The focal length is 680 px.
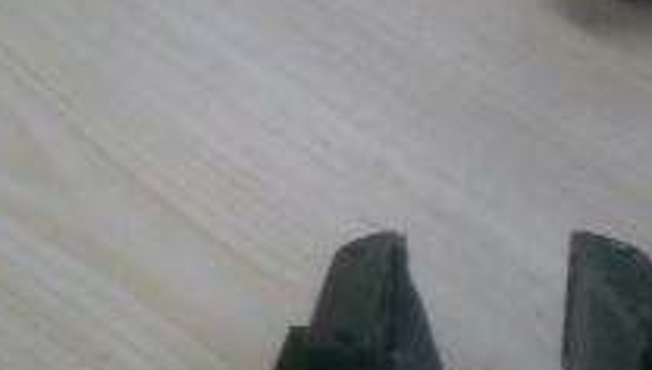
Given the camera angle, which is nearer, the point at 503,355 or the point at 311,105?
the point at 503,355

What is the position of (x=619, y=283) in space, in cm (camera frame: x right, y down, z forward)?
(3.7, 1.2, 8.1)

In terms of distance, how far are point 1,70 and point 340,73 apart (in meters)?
0.08

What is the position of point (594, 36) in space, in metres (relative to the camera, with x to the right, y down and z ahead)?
(0.067, -0.037, 0.166)

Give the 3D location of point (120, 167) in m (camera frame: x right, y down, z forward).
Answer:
(-0.047, -0.004, 0.167)

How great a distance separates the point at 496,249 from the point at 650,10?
0.246 ft

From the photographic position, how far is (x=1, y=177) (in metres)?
0.17

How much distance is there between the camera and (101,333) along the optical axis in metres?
0.15

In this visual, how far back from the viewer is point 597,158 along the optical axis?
0.15 meters

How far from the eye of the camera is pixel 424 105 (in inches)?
6.47

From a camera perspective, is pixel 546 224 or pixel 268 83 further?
pixel 268 83

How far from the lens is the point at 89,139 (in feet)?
0.56

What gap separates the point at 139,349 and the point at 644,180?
12.0 centimetres

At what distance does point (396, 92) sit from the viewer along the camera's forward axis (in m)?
0.17

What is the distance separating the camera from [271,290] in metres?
0.15

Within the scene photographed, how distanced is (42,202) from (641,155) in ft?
0.46

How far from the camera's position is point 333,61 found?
0.562ft

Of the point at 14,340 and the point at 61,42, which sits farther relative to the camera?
the point at 61,42

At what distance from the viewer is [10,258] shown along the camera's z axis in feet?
0.53

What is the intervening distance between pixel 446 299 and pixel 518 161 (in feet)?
0.12

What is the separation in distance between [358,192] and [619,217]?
6.0 cm
